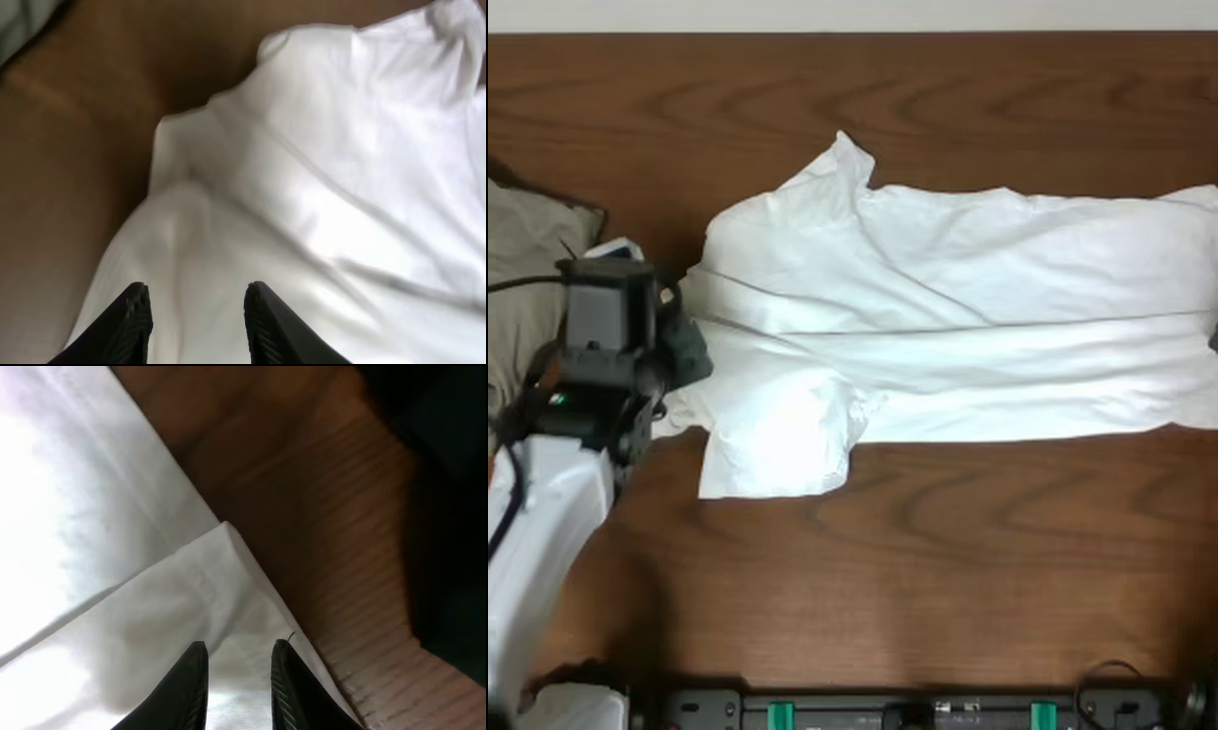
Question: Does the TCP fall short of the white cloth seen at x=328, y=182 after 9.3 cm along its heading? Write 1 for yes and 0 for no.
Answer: 1

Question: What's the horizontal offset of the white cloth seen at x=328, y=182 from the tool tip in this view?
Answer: For the white cloth seen at x=328, y=182: 9 cm right.

